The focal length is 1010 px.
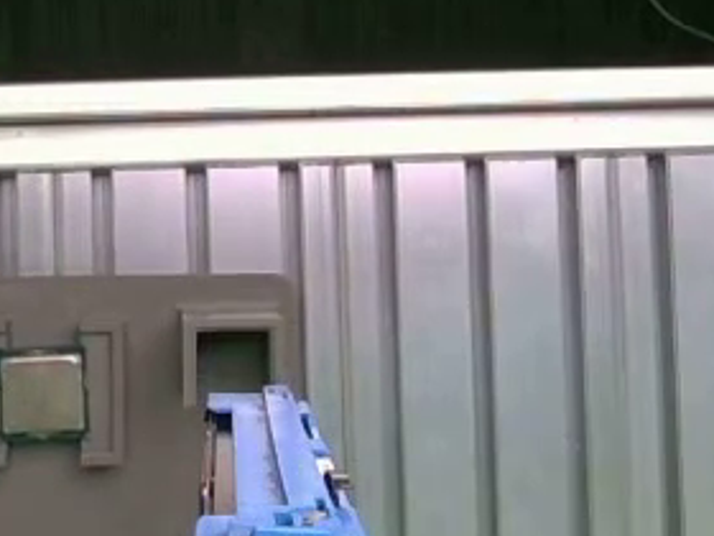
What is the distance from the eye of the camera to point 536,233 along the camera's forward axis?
446 millimetres

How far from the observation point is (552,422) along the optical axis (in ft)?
1.48

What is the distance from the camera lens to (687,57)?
52.20 inches

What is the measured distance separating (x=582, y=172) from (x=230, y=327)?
0.17 meters

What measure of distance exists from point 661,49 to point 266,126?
39.81 inches

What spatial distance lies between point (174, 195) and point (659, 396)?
225 millimetres

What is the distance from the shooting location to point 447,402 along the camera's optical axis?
17.42 inches

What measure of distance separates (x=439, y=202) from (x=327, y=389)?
0.302ft

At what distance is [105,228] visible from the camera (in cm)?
41.3

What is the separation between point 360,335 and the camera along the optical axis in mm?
434

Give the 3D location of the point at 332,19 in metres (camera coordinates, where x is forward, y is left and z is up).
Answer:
(1.233, 0.031, 0.307)

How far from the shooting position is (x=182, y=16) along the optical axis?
1198 millimetres

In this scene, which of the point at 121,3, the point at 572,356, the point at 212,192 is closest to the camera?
the point at 212,192

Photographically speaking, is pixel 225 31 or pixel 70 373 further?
pixel 225 31

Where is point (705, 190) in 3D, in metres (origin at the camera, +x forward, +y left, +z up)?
(0.458, -0.149, 0.035)

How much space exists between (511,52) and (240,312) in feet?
3.13

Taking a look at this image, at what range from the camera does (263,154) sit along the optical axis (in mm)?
423

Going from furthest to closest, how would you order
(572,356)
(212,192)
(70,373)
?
1. (572,356)
2. (212,192)
3. (70,373)

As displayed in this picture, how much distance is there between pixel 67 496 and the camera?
0.41m

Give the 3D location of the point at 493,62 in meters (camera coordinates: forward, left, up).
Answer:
(1.275, -0.167, 0.257)

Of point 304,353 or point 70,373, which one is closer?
point 70,373

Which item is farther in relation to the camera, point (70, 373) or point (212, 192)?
point (212, 192)

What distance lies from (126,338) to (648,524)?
0.24m
